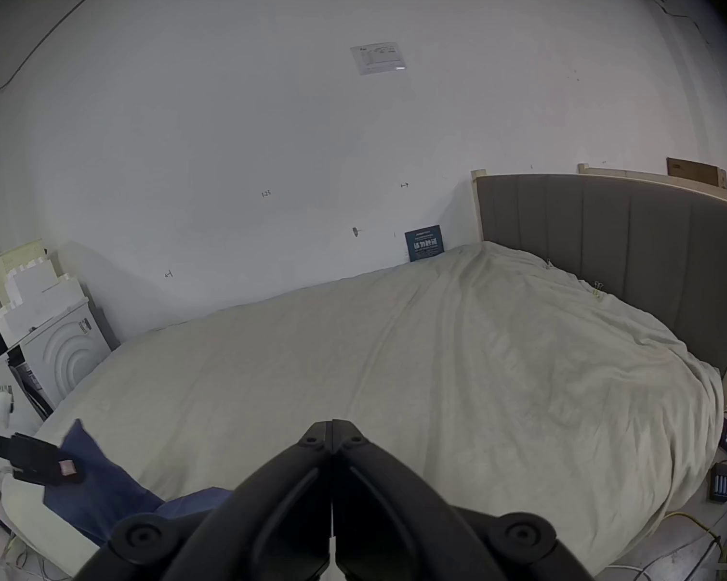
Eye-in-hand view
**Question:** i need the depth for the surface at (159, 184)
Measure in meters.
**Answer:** around 1.029 m

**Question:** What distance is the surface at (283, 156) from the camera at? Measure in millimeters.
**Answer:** around 1088 mm

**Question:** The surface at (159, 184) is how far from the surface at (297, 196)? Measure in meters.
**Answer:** around 0.714 m

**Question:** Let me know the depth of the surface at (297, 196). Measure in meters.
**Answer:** around 1.153 m

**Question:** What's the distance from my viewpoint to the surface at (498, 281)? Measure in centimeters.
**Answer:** around 74.5 cm

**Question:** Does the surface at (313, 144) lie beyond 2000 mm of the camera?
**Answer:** no

